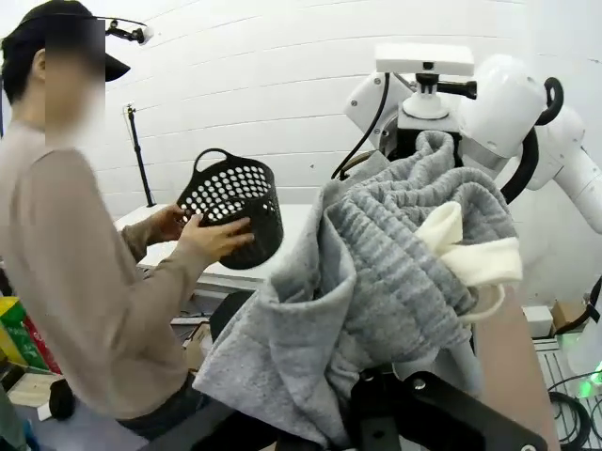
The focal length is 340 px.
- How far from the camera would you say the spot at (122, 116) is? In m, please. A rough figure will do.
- 1.9 m.
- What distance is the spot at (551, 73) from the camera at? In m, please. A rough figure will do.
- 1.3 m.
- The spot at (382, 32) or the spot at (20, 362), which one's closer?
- The spot at (382, 32).
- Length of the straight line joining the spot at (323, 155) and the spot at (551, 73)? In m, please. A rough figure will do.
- 1.3 m.
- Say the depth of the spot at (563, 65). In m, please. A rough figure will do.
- 1.2 m.
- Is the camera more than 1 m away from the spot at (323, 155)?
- Yes.
